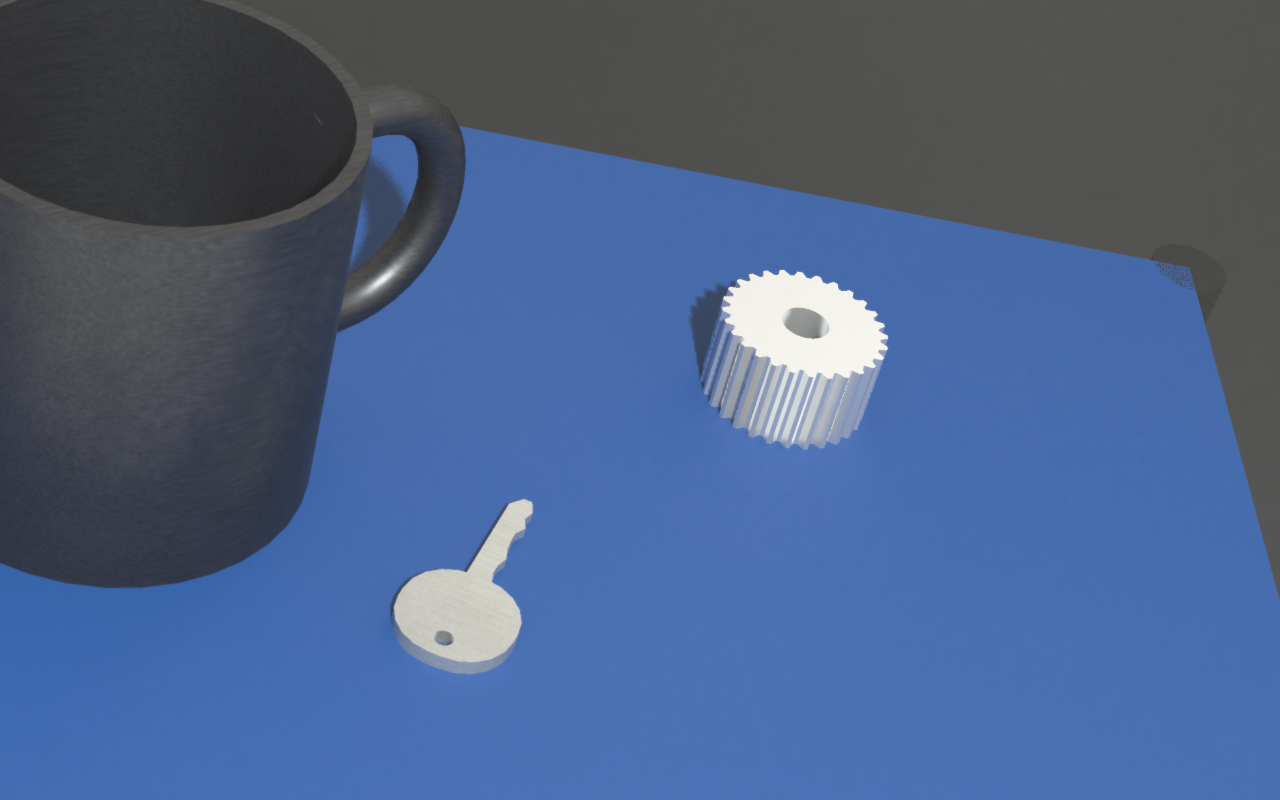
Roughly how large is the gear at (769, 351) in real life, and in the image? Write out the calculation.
Physical size ≈ 3.7 cm
Opposite edges: (713, 331), (872, 388)
Apparent size = sqrt((872 - 713)^2 + (388 - 331)^2) = 169 px
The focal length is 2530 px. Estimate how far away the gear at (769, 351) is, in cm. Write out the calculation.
Depth = focal length * physical size / apparent size = 2530 * 3.7 / 169 = 55.4 cm
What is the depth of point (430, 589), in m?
0.495
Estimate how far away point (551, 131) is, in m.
1.352
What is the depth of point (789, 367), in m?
0.548
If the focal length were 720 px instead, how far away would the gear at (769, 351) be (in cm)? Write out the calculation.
Depth = focal length * physical size / apparent size = 720 * 3.7 / 169 = 15.8 cm
